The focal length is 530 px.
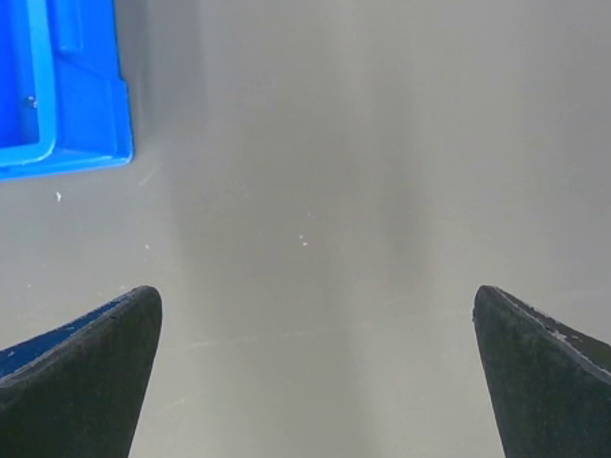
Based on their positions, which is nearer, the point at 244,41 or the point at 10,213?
the point at 244,41

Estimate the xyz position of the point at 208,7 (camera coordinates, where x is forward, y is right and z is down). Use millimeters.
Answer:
(348, -64, -146)

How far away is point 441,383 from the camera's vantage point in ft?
1.048

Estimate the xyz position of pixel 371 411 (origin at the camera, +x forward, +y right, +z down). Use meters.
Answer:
(0.331, 0.042, 0.115)

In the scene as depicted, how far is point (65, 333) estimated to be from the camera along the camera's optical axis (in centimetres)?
10.8

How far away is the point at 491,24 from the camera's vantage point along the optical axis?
305 millimetres

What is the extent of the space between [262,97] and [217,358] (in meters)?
0.174

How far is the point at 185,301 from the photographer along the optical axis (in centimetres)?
35.9

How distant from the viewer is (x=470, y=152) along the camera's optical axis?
0.311m

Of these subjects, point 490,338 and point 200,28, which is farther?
point 200,28

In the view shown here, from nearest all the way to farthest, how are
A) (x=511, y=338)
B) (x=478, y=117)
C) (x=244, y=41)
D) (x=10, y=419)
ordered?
(x=10, y=419) < (x=511, y=338) < (x=478, y=117) < (x=244, y=41)

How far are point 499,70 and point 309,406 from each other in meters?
0.238

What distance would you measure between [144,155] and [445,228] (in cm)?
20.5

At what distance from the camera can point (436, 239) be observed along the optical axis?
1.041 ft

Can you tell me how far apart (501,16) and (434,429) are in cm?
25.2

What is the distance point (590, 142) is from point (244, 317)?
23.6cm

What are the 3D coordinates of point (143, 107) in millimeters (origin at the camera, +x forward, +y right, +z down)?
(362, -109, -83)

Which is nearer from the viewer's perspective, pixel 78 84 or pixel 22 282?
pixel 78 84

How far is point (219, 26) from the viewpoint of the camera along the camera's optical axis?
1.138 feet

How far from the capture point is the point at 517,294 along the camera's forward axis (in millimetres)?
307

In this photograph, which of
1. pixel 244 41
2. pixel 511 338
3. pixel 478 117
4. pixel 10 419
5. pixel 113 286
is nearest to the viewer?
pixel 10 419

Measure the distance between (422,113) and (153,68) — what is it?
0.183 metres

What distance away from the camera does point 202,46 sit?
35.0 cm
